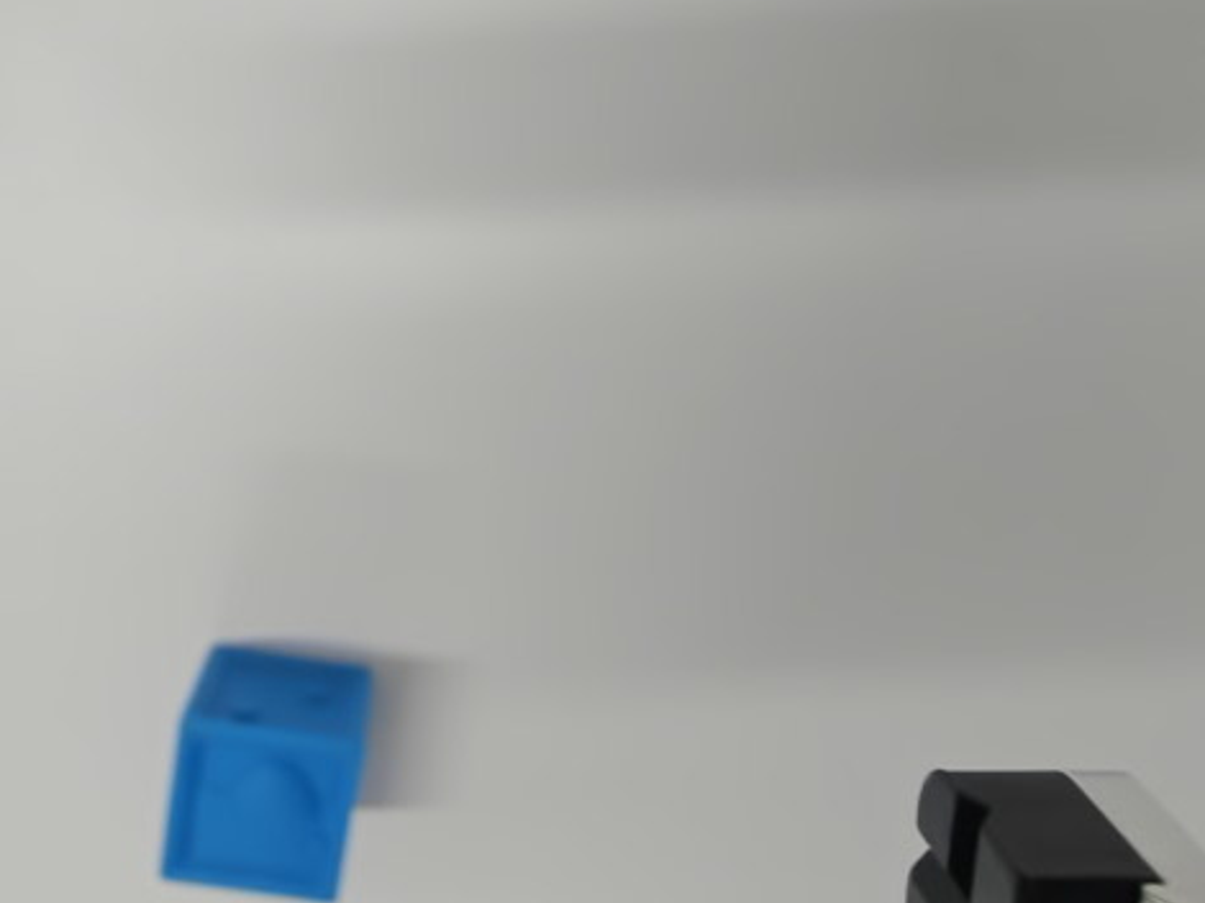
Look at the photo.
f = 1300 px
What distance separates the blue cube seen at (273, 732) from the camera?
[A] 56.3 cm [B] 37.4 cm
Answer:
B
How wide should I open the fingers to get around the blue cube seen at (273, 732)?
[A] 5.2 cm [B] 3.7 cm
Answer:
A
